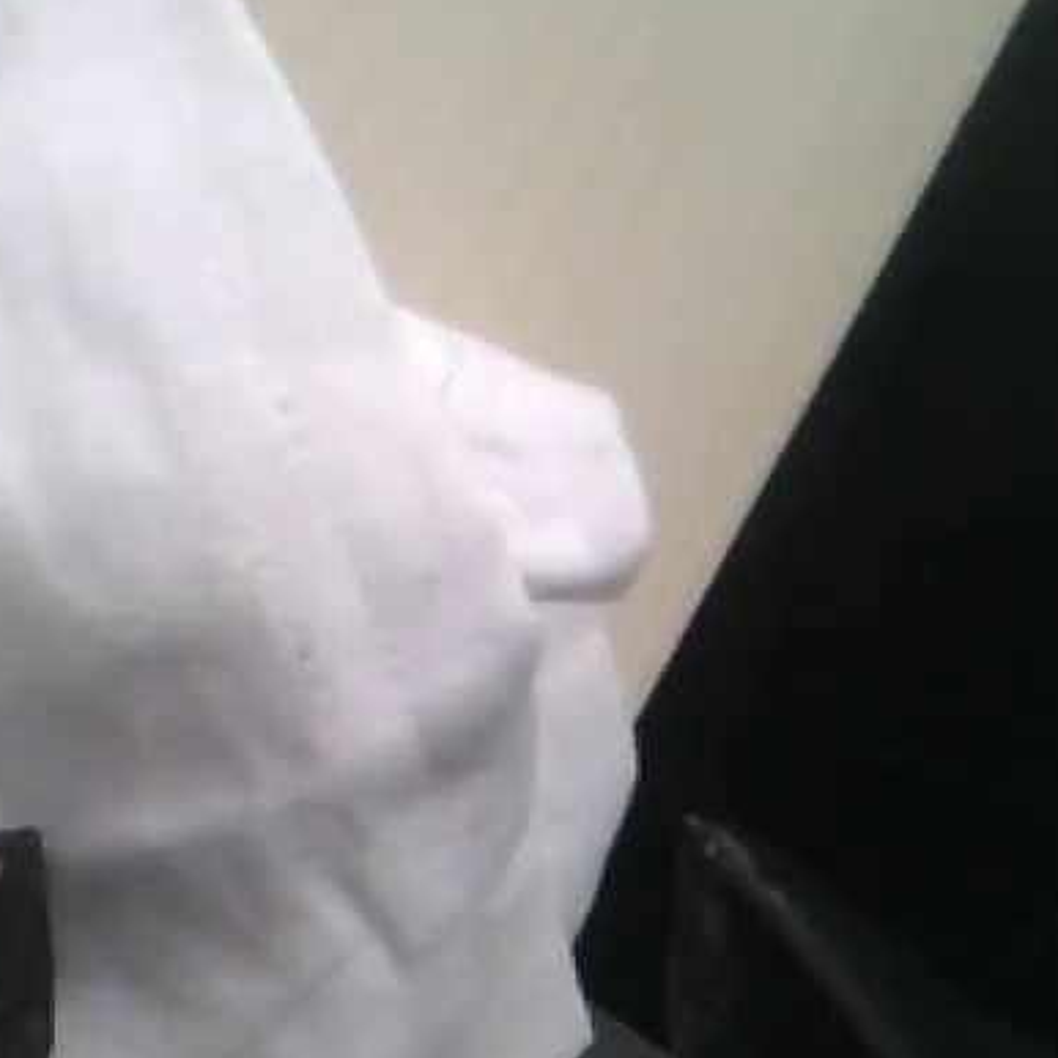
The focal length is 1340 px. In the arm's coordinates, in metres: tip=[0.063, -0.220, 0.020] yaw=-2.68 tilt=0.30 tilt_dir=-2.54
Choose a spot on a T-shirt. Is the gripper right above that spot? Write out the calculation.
T-shirt: at (28, 519)
Where the gripper would land: (298, 803)
Offset right in the image ≈ -0.025 m
Offset up in the image ≈ 0.033 m
Image right, in the arm's axes = (cos(yaw), sin(yaw)) = (cos(-2.68), sin(-2.68)) = (-0.895, -0.445)
Image up, in the arm's axes = (-sin(yaw), cos(yaw)) = (0.445, -0.895)
Move = offset right × image right + offset up × image up = -0.025 × (-0.895, -0.445) + 0.033 × (0.445, -0.895) = (0.037, -0.018) m
New position = tip + move = (0.063, -0.220) + (0.037, -0.018) = (0.100, -0.238) m
Length of the move = √(0.037² + (-0.018)²) = 0.041 m
Lined up (within 0.02 m)? 0.041 ≥ 0.02, so no
